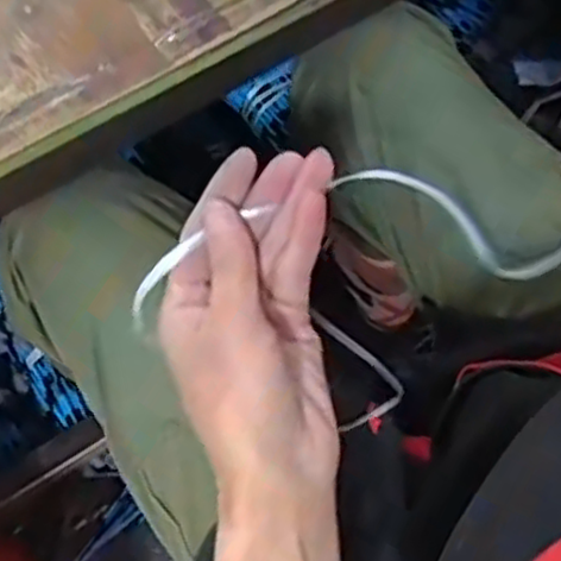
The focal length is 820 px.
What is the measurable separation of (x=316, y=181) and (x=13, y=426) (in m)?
0.889

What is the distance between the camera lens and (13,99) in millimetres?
467

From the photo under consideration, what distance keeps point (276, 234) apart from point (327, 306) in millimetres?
682

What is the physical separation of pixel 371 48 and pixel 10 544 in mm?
860

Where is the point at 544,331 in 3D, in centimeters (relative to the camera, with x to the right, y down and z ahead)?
(16.6, 3.1, 51.4)

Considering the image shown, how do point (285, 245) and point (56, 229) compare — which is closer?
point (285, 245)

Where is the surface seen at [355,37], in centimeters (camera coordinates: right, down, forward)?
(5.0, -16.0, 53.4)

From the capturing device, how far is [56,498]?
1.140 metres

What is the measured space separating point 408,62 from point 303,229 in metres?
0.237

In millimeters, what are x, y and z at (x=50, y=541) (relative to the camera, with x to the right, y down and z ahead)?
(-306, 348, 1124)

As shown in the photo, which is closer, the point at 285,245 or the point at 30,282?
the point at 285,245

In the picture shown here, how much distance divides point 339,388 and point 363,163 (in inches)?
7.22

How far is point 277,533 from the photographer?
0.320 meters

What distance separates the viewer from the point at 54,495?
1141 mm

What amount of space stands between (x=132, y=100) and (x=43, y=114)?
0.162 feet

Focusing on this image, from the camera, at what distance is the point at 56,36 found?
19.10 inches

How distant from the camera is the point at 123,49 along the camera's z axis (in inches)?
18.82

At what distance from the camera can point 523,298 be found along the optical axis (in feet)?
1.731

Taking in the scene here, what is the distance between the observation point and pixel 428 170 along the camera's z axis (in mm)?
556

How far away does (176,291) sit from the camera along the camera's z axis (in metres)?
0.363
